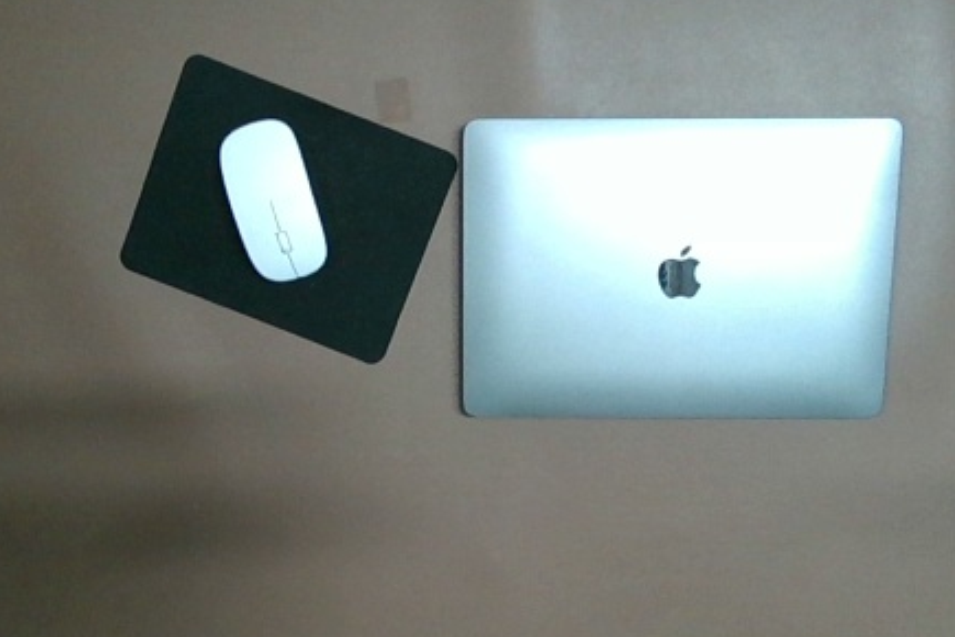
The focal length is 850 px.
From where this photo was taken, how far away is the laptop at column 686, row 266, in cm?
Somewhere near 60.1 cm.

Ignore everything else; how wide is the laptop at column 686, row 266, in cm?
Something like 20.9 cm.

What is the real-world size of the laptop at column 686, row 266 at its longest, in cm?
About 30.1 cm, I think.

